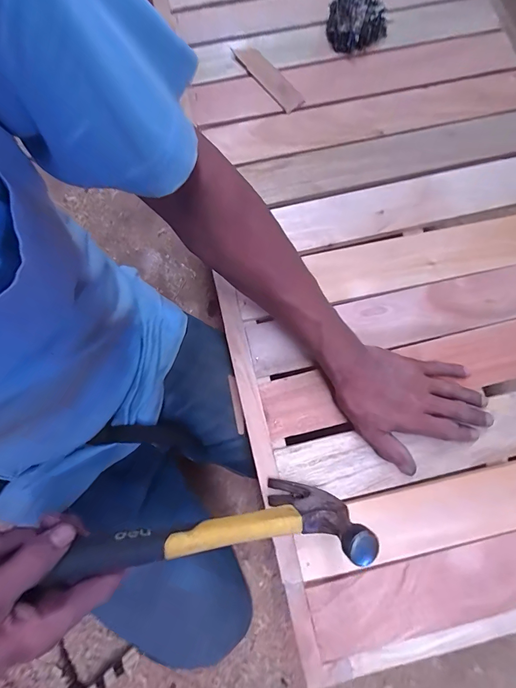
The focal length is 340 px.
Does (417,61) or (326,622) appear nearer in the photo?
(326,622)

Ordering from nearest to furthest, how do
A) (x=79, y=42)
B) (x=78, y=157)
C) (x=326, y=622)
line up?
(x=79, y=42)
(x=78, y=157)
(x=326, y=622)

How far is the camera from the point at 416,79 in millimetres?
541

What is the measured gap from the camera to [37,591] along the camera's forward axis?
0.26 metres

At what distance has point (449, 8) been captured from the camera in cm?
58.8

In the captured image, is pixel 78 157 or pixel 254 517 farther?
pixel 254 517

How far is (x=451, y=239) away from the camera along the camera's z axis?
47.3cm

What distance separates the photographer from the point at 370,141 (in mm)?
509

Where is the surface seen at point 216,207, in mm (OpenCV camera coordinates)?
(-36, -120, 298)

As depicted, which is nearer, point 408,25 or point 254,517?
point 254,517

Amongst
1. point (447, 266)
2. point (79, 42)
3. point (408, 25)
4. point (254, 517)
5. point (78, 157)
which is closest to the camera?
point (79, 42)

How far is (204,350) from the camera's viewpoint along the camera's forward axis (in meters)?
0.54

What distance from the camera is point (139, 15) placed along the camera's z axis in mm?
216

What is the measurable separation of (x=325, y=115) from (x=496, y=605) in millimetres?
665

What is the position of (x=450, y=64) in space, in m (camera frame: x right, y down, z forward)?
(0.308, -0.447, 0.544)

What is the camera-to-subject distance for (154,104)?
0.725 feet

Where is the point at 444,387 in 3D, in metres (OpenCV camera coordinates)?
(0.218, 0.051, 0.397)

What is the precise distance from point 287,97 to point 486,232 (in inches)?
14.29

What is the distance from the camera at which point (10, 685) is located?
1.974 ft

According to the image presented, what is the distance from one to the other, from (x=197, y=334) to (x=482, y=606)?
490mm

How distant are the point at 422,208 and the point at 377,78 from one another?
24.9cm

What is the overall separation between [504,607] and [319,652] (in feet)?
0.68

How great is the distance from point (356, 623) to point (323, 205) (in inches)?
20.31
